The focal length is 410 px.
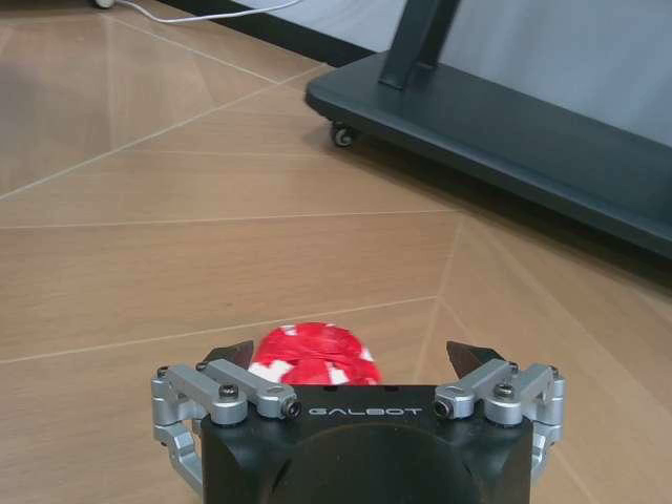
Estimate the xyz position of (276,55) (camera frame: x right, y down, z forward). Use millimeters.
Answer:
(-123, -453, 923)

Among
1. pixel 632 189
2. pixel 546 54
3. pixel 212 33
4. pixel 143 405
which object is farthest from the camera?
pixel 212 33

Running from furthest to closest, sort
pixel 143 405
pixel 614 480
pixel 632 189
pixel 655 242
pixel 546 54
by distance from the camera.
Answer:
1. pixel 546 54
2. pixel 632 189
3. pixel 655 242
4. pixel 614 480
5. pixel 143 405

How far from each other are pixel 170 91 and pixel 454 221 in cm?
47.5

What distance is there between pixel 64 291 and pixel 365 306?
24.5 centimetres

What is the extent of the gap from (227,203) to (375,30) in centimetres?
64.4

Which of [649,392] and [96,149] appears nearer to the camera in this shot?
[649,392]

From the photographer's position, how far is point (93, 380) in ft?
0.87

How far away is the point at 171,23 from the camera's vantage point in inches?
35.91

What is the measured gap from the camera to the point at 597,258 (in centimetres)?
54.8

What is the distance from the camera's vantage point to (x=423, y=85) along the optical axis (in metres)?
0.68

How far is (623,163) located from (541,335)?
37.4 centimetres

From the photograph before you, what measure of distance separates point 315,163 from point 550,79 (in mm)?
563

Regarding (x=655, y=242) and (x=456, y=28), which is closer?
(x=655, y=242)

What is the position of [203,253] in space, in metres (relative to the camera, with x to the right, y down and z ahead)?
(-0.118, -0.002, 0.379)

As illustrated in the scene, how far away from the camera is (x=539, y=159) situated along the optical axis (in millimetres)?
536

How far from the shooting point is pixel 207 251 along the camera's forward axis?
38.3cm

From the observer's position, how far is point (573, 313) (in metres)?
0.44

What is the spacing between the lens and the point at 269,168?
0.53 metres

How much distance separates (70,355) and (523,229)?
536 millimetres

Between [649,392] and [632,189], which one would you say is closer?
[649,392]

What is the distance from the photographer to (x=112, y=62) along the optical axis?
0.67 meters

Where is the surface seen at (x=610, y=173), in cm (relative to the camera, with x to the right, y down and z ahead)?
(38.3, -11.2, 55.7)
